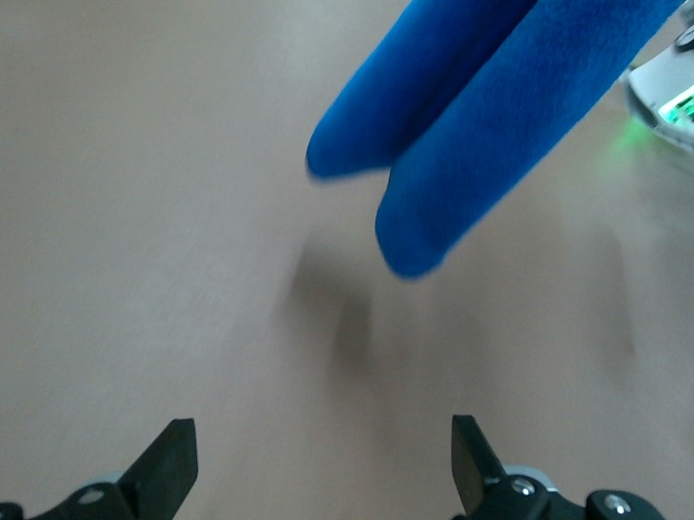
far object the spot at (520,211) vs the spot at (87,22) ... spot at (520,211)
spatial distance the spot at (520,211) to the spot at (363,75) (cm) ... 36.3
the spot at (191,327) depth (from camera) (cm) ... 35.3
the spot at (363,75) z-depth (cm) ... 27.7
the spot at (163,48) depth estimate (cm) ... 48.0
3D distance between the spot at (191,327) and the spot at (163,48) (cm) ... 32.7
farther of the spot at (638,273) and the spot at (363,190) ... spot at (638,273)
